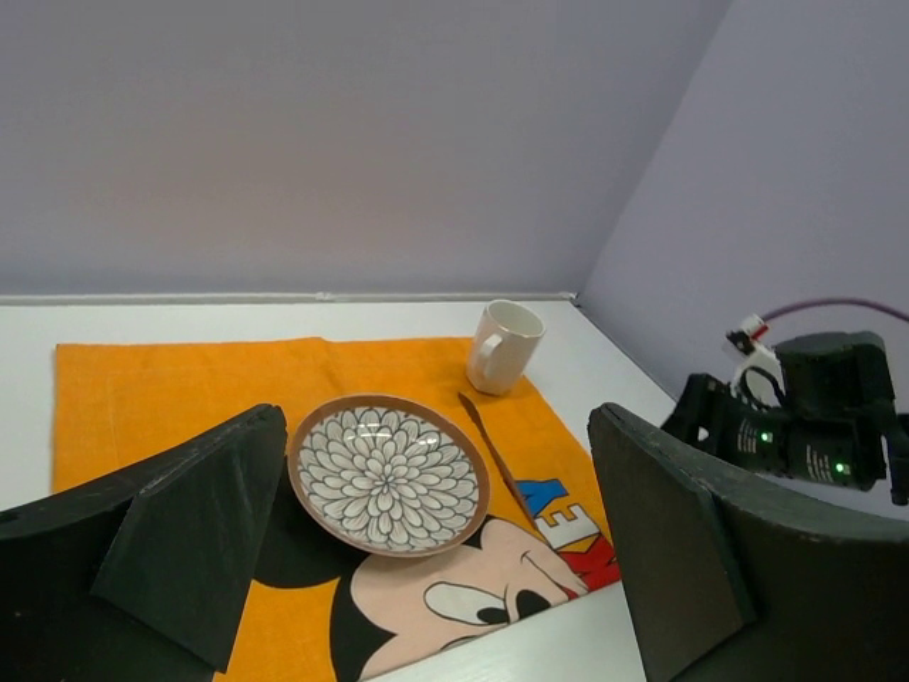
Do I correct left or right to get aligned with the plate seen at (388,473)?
Left.

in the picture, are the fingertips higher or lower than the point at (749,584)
Higher.

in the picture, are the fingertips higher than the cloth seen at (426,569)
Yes.

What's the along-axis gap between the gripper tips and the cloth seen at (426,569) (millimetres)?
Approx. 82mm.

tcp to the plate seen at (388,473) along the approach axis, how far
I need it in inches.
Approx. 7.1in.

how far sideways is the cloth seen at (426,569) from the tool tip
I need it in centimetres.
2.3cm left.

